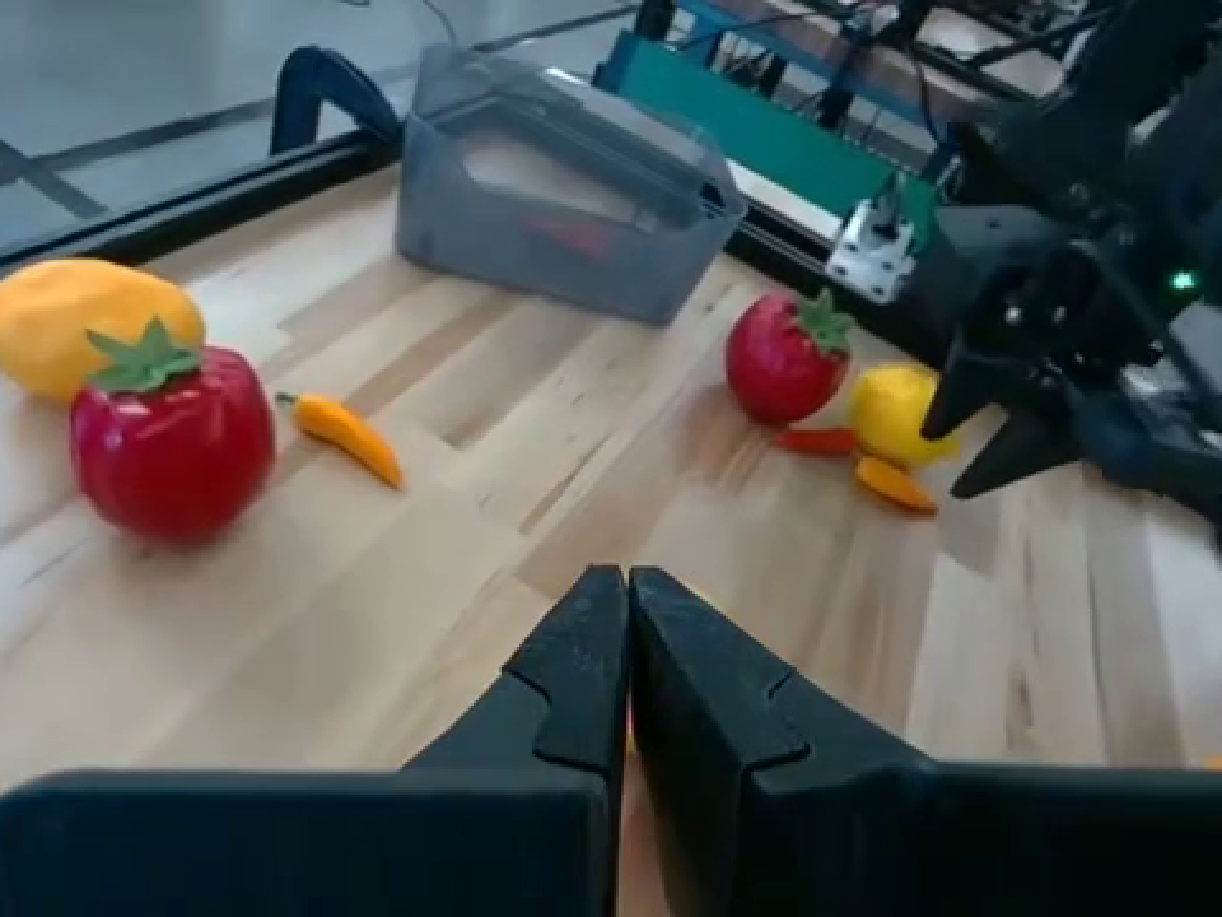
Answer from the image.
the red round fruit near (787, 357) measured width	6.5cm
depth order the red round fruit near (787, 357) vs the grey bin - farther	The grey bin
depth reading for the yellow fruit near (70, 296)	29.1cm
